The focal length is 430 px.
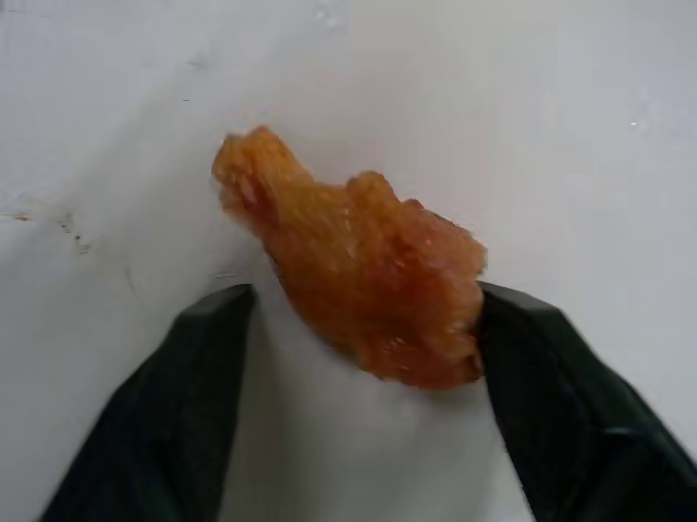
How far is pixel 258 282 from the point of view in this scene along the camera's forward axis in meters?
0.10

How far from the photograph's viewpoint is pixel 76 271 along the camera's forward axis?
10.0cm

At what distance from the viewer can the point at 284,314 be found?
10.2cm

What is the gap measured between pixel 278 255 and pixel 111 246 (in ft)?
0.15

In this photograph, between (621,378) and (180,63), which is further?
(180,63)

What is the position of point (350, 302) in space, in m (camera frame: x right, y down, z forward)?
(0.001, 0.008, 0.083)

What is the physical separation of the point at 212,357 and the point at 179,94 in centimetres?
7.8

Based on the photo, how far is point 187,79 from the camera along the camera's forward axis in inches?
4.65

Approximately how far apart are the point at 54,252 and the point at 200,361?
0.06 m

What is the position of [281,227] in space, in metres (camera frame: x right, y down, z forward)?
(-0.012, -0.007, 0.085)

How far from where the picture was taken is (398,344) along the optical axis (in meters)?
0.09

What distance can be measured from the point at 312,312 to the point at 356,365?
0.068ft

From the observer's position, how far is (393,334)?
0.09 meters

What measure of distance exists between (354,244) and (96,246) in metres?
0.06

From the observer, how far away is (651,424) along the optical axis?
0.196 ft

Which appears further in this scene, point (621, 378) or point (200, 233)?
point (200, 233)

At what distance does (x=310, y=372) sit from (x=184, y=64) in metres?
0.09

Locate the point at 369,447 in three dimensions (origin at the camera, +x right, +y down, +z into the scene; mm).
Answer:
(6, 41, 94)

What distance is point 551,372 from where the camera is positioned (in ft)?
0.22

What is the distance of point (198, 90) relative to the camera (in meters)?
0.12
